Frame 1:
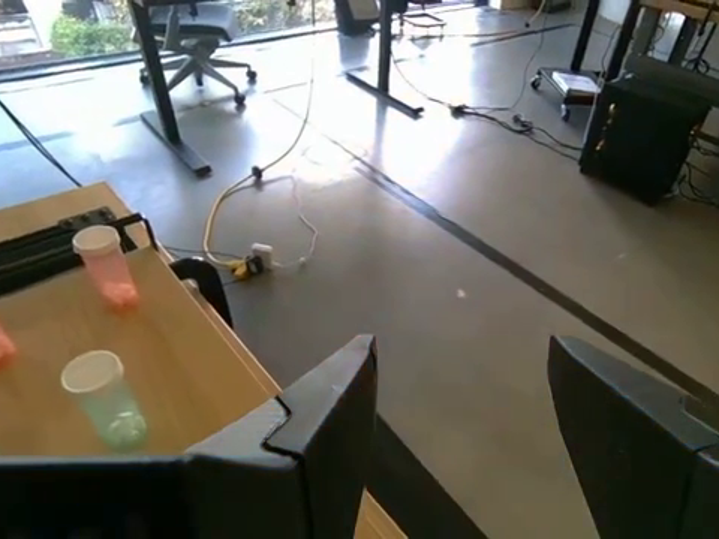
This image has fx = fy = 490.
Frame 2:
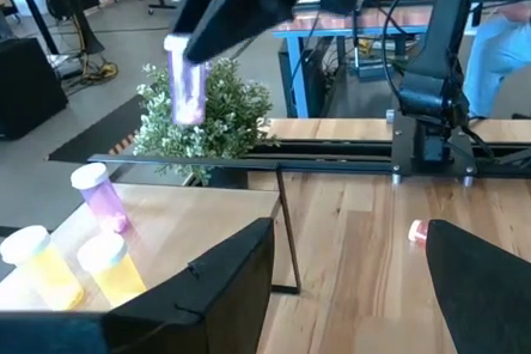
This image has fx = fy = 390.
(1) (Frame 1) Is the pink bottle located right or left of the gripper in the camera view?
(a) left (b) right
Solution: (a)
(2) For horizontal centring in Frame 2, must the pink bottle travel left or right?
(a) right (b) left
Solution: (a)
